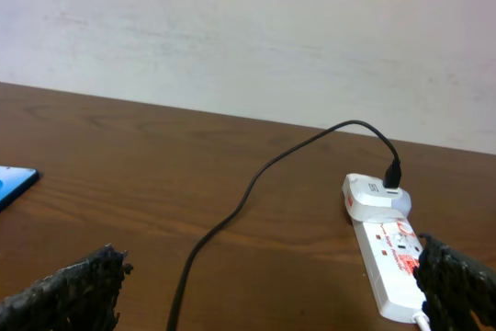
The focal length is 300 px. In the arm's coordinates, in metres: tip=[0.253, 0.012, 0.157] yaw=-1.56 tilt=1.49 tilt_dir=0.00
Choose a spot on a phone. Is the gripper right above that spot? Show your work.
Phone: pixel (1, 182)
Spot straight below the gripper: below the image
Offset right in the image ≈ -0.298 m
Offset up in the image ≈ 0.226 m
Image right, in the arm's axes = (cos(yaw), sin(yaw)) = (cos(-1.56), sin(-1.56)) = (0.011, -1.000)
Image up, in the arm's axes = (-sin(yaw), cos(yaw)) = (1.000, 0.011)
Move = offset right × image right + offset up × image up = -0.298 × (0.011, -1.000) + 0.226 × (1.000, 0.011) = (0.223, 0.300) m
Goal = tip + move = (0.253, 0.012) + (0.223, 0.300) = (0.476, 0.312) m
Distance to move = √(0.223² + 0.300²) = 0.374 m
Lined up (within 0.02 m)? 0.374 ≥ 0.02, so no
